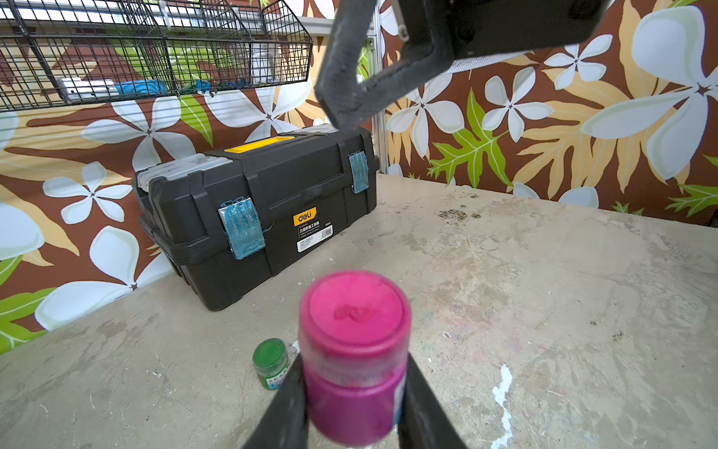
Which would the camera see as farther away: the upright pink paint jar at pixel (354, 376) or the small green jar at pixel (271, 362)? the small green jar
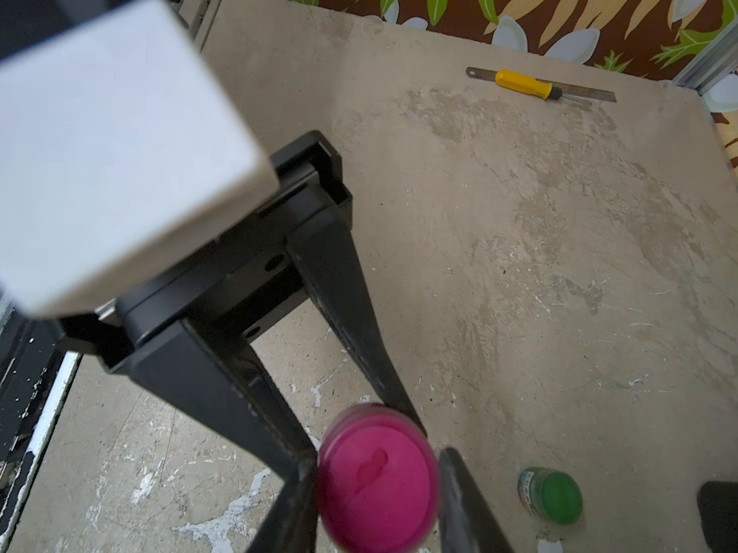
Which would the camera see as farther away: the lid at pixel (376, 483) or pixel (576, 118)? pixel (576, 118)
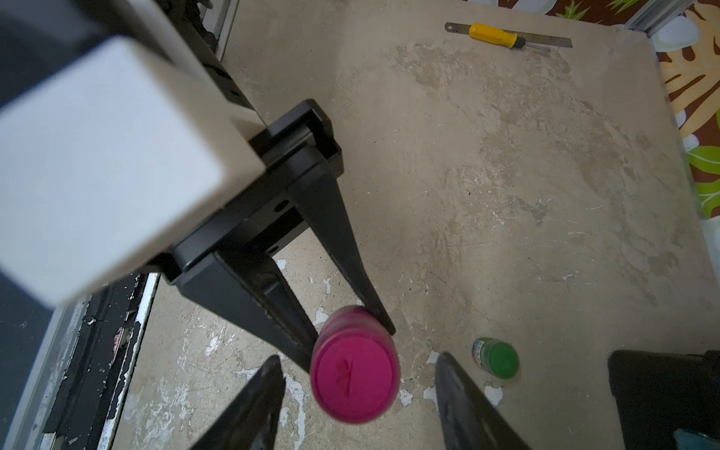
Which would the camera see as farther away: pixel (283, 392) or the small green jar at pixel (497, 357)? the small green jar at pixel (497, 357)
